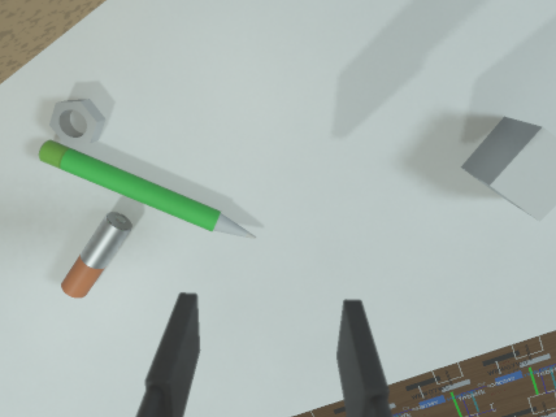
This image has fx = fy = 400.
Q: Checking alignment with the marker: does the arm go left or right?
[A] left [B] right
A: A
Q: Camera view: the nut left or right of the gripper?
[A] right [B] left
A: B
Q: gripper to the block seen at 526,166 move?? left right up down fwd back
[A] left: 105 mm, then up: 40 mm, then forward: 52 mm [B] left: 105 mm, then down: 40 mm, then forward: 52 mm [C] right: 105 mm, then down: 40 mm, then forward: 52 mm [D] right: 105 mm, then up: 40 mm, then forward: 52 mm
A: D
Q: What's the approach-axis offset to the marker from the fingertips?
[A] 70 mm [B] 40 mm
A: A
Q: The spot at 161,133 is the target. How far do I shift sideways and vertically to align?
[A] left: 54 mm, then up: 46 mm [B] right: 54 mm, then down: 46 mm [C] right: 54 mm, then up: 46 mm [D] left: 54 mm, then down: 46 mm
A: A
